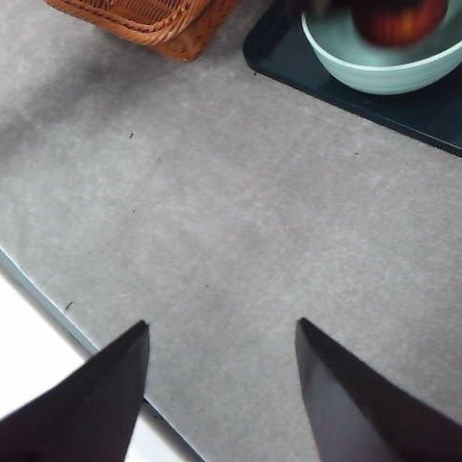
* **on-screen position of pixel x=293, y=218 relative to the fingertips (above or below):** above
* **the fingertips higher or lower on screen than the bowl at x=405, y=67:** lower
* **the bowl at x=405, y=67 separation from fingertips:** 221 mm
